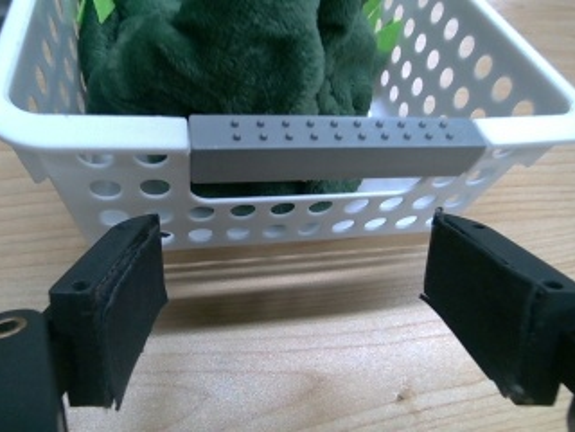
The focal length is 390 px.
what is distance between the spot at (326,49) and the spot at (363,62)
[centimetres] Tell me briefly. Answer: They're about 5.5 centimeters apart.
Taking depth into account, what's the distance between the grey handle seen at (333,144) and the spot at (200,152)? [centimetres] Tell me briefly. Answer: 3.3 centimeters
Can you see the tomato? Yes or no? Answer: No
Compute the norm of the vector from the spot at (133,170) to the spot at (105,74). [centimetres] Tell me briefly. Answer: It's about 4.1 centimeters.
Give an estimate of the distance between the green plush seen at (234,45) and the spot at (342,337). [centimetres] Tell me briefly. Answer: About 10.6 centimeters apart.
